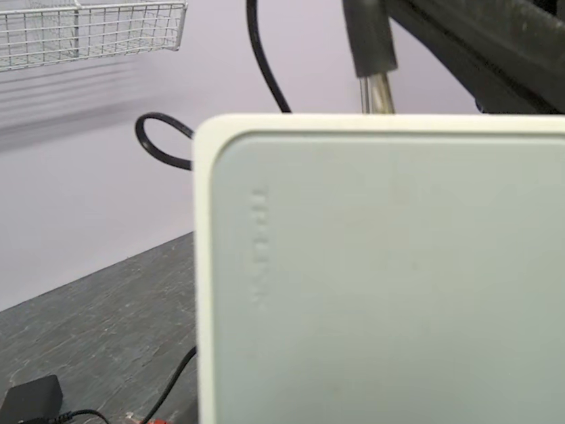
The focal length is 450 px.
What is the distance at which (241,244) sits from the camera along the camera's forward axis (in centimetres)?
7.8

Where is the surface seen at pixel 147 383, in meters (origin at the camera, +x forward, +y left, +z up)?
(0.482, 0.113, -0.141)

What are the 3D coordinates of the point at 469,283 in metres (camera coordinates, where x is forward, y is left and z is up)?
(0.070, -0.030, -0.011)

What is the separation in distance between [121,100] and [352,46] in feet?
2.17

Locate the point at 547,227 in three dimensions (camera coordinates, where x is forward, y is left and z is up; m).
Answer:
(0.066, -0.042, -0.003)

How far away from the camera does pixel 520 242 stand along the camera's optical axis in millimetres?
67

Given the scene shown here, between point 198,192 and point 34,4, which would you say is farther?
point 34,4

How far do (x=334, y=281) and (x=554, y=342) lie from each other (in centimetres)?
3.7

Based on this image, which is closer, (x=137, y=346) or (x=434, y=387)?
(x=434, y=387)

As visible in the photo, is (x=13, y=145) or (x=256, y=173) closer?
(x=256, y=173)

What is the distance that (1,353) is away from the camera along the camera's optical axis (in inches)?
22.36

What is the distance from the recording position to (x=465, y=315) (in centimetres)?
7.1

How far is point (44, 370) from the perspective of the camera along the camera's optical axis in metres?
0.53

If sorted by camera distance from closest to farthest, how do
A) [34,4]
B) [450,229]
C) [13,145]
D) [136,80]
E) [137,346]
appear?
[450,229]
[137,346]
[34,4]
[13,145]
[136,80]

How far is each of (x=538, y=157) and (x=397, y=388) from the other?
0.138 feet

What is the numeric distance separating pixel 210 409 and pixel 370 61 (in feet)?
0.20

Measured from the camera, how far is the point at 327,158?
0.241 feet

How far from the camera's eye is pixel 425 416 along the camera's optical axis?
0.08 metres

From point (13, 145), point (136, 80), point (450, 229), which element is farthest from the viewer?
point (136, 80)

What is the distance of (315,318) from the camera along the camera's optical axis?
0.08 m

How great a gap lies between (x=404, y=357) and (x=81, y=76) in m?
0.68

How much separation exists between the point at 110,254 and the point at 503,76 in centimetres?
68.5

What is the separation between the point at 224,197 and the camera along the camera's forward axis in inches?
3.05
